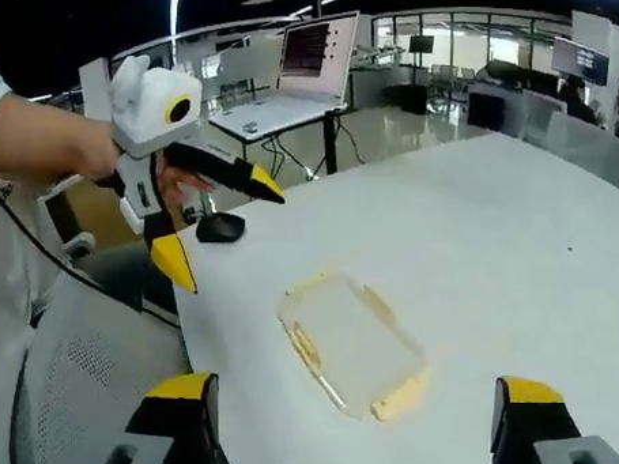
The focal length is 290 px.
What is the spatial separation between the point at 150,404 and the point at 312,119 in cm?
62.5

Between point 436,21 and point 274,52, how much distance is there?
3322mm

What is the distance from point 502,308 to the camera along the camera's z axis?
294 millimetres

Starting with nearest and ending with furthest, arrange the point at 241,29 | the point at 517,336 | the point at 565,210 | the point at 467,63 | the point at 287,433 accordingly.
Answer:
the point at 287,433 < the point at 517,336 < the point at 565,210 < the point at 467,63 < the point at 241,29

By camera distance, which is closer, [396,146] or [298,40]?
[298,40]

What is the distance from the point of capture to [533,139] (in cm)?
143.2

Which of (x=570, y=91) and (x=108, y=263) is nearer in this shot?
(x=108, y=263)

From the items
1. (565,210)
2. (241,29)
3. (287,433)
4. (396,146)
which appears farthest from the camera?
(241,29)

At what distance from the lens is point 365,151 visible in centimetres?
279.7

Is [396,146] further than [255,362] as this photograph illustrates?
Yes

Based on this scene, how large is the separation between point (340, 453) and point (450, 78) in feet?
17.80

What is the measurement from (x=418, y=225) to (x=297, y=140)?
284.8cm

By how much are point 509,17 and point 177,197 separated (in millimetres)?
5620

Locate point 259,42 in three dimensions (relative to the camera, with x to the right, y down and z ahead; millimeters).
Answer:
(-1172, -3847, 4900)

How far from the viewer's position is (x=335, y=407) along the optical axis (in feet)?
0.78

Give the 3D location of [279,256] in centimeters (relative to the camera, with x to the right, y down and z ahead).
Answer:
(-4.6, 3.8, 44.0)

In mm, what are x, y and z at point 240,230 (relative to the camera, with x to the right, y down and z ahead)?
(-122, -3, 493)

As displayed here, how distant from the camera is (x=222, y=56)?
4.85 metres

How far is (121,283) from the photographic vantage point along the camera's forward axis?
0.70 meters

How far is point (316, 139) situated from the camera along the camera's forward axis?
123.21 inches

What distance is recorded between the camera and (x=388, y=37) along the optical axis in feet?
16.04

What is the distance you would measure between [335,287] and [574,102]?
2190 mm

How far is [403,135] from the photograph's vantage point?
319.6 centimetres
